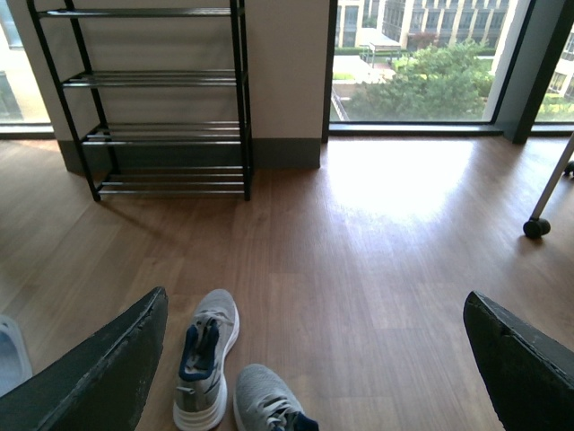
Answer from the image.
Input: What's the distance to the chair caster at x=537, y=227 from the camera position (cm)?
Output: 98.0cm
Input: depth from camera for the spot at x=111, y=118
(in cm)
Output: 125.3cm
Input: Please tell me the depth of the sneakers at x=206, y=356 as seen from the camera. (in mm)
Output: 558mm
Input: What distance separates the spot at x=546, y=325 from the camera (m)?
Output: 0.727m
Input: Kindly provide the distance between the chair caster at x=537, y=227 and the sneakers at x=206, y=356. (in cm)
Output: 94.2cm
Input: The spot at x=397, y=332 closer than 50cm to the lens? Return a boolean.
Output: false
